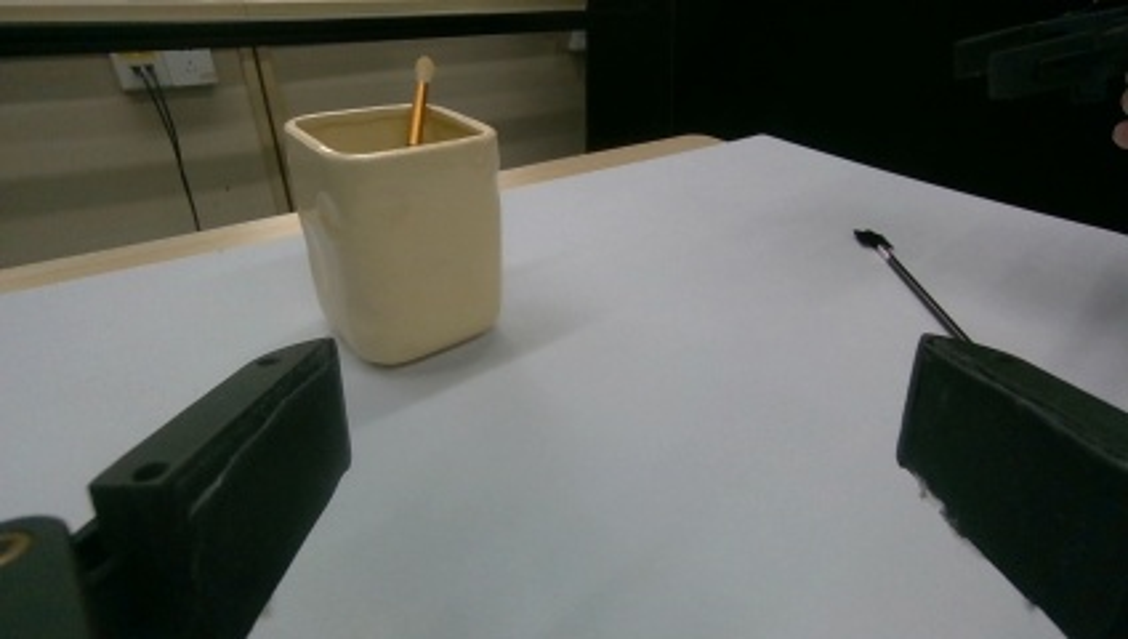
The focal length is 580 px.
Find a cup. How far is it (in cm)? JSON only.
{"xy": [397, 203], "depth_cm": 24.6}
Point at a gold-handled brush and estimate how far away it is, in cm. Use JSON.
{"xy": [424, 67], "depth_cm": 30.7}
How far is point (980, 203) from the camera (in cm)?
52.5
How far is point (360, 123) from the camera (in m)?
0.299
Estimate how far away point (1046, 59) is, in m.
0.284
